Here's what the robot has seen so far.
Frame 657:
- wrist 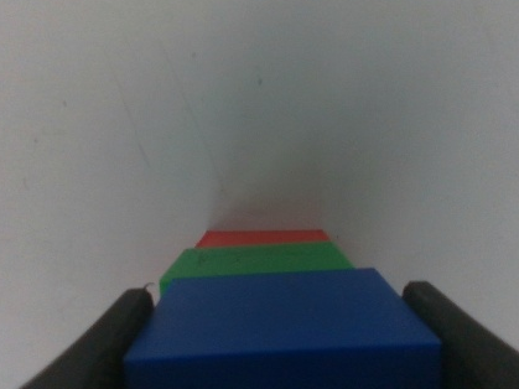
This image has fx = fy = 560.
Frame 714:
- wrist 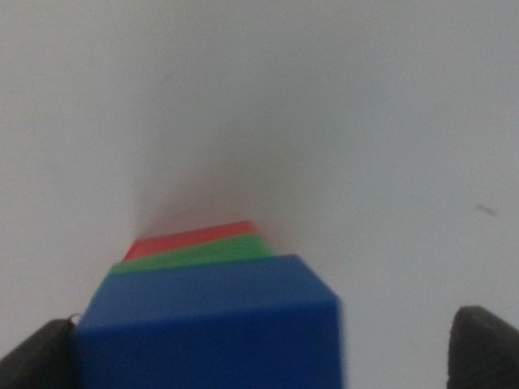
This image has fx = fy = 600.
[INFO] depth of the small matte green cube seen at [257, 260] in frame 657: 18.5 cm.
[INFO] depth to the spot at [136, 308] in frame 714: 13.5 cm.
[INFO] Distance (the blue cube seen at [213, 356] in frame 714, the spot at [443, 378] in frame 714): 18.1 cm.
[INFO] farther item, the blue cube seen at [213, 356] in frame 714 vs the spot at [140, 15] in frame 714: The spot at [140, 15] in frame 714.
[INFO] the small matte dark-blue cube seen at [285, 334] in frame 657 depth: 10.4 cm.
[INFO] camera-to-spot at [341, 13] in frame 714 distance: 25.2 cm.
